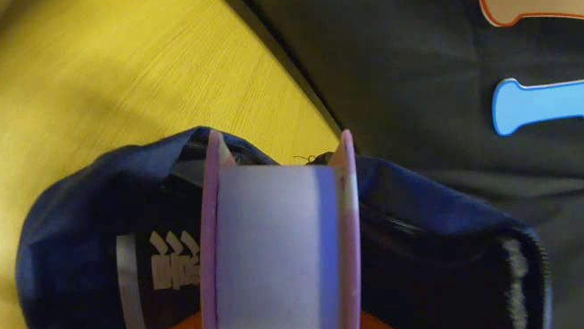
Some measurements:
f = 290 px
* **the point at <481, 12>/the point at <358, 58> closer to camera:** the point at <481, 12>
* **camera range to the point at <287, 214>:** 9 cm
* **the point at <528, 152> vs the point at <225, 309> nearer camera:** the point at <225, 309>
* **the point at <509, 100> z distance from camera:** 26 cm
